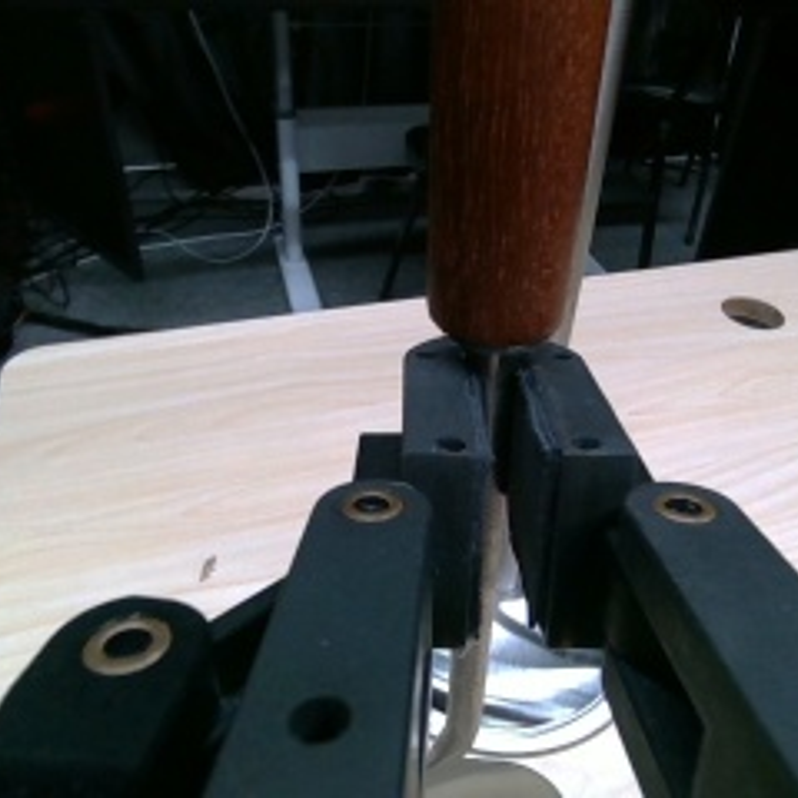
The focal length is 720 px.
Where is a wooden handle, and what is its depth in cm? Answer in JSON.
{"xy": [520, 48], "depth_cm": 8.0}
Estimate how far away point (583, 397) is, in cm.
9.3
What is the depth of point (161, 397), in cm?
45.6
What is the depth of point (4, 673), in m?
0.306
